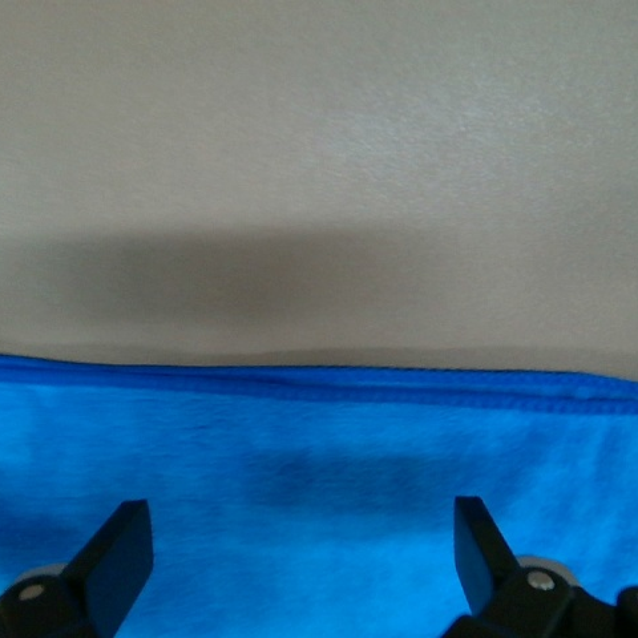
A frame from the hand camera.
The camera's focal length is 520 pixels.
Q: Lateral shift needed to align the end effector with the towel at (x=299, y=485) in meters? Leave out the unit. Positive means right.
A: -0.002
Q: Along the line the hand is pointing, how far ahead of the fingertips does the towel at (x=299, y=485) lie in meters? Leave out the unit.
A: 0.019
